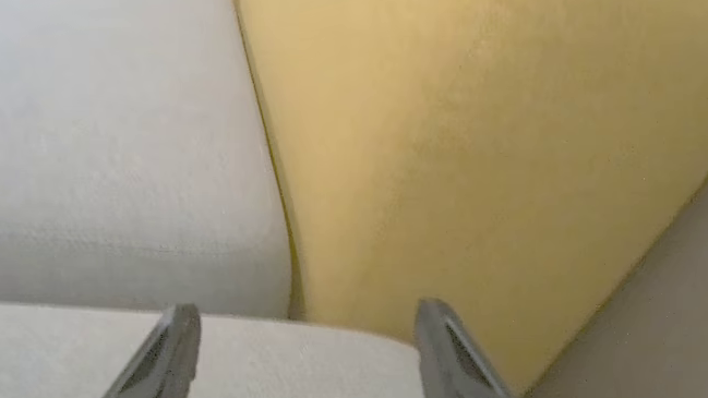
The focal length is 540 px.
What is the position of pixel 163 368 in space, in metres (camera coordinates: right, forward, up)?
(-0.031, 0.083, -0.028)

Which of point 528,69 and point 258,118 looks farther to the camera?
point 258,118

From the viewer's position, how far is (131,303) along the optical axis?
0.45m

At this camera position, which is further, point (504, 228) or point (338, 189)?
point (338, 189)

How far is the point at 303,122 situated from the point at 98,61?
262 mm

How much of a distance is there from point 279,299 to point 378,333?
10.5 cm

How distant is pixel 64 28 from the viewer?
27.68 inches

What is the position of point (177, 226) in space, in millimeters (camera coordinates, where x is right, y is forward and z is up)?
(-162, 481, -24)

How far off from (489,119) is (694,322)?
28.5 cm

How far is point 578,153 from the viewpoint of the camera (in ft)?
1.47

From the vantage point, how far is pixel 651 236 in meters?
0.53

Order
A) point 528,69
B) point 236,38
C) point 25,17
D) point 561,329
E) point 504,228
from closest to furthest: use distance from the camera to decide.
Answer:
point 528,69
point 504,228
point 561,329
point 25,17
point 236,38

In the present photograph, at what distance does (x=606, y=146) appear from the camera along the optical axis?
450mm

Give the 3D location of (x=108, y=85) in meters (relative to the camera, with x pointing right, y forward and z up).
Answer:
(-0.281, 0.611, 0.130)

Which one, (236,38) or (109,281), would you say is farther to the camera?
(236,38)

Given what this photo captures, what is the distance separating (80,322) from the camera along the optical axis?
0.33 metres

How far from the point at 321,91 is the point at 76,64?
0.29 m

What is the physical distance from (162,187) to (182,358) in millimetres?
445

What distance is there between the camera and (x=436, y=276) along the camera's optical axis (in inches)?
19.66

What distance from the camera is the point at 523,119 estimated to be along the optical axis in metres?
0.42

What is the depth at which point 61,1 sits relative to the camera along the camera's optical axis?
77.8cm

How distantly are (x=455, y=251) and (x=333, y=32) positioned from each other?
0.29 metres

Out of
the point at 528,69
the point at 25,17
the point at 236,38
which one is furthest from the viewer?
the point at 236,38
